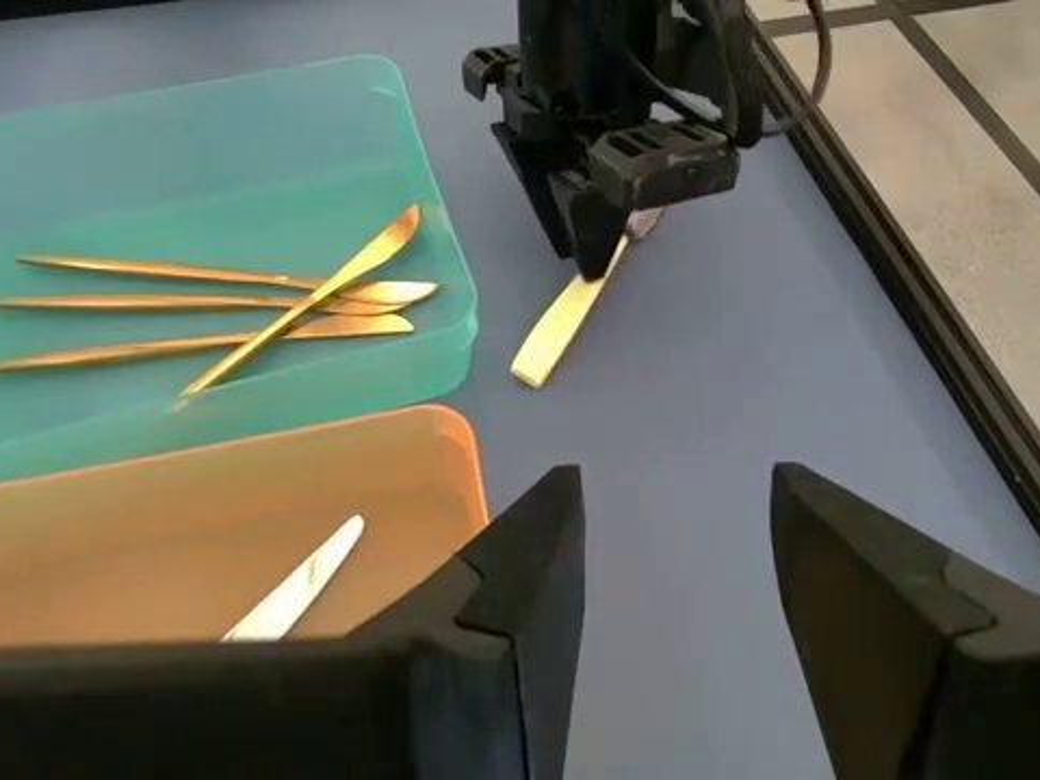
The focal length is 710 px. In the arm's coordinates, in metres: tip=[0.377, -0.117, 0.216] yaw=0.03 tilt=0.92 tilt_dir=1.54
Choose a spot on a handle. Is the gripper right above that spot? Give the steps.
Handle: at (560, 328)
Spot straight below the gripper: (585, 715)
Offset right in the image ~ -0.018 m
Offset up in the image ~ 0.187 m
Image right, in the arm's axes = (cos(yaw), sin(yaw)) = (cos(0.03), sin(0.03)) = (1.000, 0.030)
Image up, in the arm's axes = (-sin(yaw), cos(yaw)) = (-0.030, 1.000)
Move = offset right * image right + offset up * image up = -0.018 * (1.000, 0.030) + 0.187 * (-0.030, 1.000) = (-0.024, 0.186) m
New position = tip + move = (0.377, -0.117) + (-0.024, 0.186) = (0.353, 0.069) m
Distance to move = sqrt((-0.024)**2 + 0.186**2) = 0.188 m
Lined up (within 0.02 m)? 0.188 >= 0.02, so no
